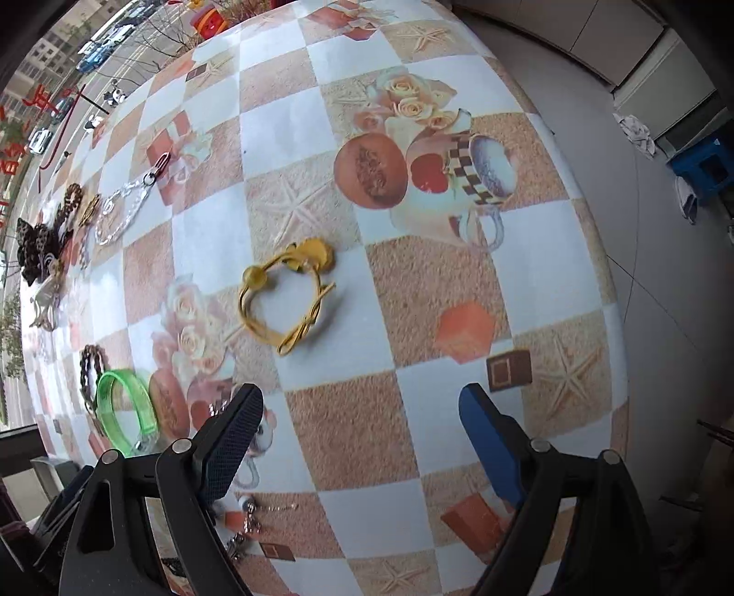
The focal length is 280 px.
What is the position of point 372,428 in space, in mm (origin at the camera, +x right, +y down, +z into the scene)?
(7, 63, 146)

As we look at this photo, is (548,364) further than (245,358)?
No

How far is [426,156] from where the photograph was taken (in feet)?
0.47

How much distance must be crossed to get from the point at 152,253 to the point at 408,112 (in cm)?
20.7

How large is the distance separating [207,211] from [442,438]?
0.20m

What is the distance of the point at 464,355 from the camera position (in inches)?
5.52

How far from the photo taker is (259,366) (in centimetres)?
15.4

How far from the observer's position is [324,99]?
156mm

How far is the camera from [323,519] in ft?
0.48

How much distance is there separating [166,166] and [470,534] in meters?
0.36

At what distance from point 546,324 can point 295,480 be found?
174 mm

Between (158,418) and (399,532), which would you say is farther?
(158,418)

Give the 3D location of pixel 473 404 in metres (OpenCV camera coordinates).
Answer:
(0.042, 0.034, 0.094)

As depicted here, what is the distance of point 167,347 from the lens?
0.16 meters

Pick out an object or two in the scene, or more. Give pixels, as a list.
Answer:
- yellow bracelet (287, 298)

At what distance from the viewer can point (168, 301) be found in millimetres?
164

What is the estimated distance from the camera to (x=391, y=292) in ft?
0.48
